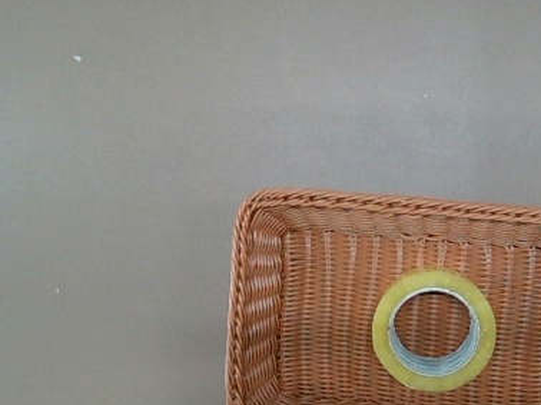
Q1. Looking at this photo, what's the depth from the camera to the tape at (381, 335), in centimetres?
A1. About 48.6 centimetres from the camera.

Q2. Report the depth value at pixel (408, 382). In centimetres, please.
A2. Close to 48.1 centimetres.

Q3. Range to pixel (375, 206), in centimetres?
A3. Maybe 48.7 centimetres.

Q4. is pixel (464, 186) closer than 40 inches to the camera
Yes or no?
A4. yes

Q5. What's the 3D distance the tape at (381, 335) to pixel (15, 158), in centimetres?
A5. The distance is about 42.8 centimetres.

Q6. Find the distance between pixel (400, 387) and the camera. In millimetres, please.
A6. Around 532 millimetres.

